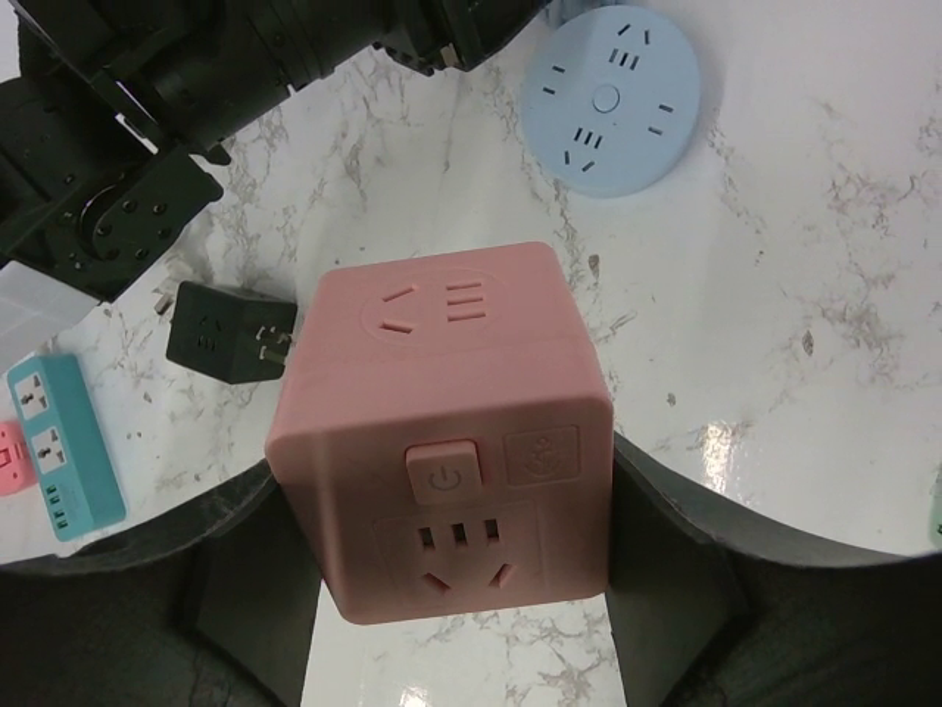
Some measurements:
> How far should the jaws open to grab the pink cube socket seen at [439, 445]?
Probably around 60 millimetres.
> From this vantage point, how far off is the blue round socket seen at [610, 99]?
About 325 millimetres.
